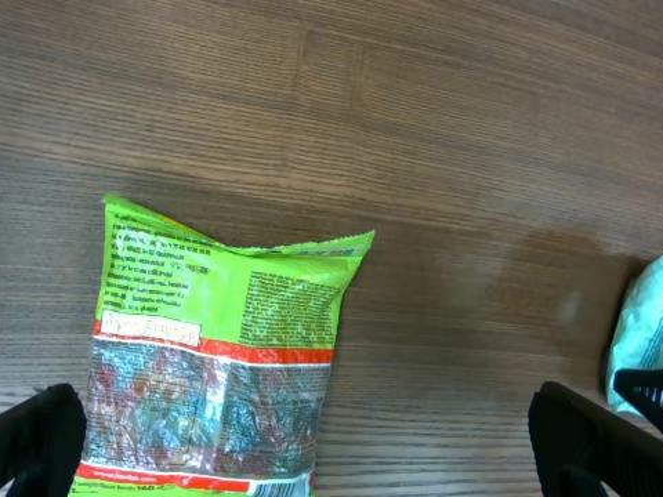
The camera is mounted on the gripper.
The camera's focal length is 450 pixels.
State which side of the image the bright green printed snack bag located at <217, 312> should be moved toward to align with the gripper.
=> right
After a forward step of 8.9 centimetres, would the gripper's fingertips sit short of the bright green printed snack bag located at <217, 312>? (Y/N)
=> Y
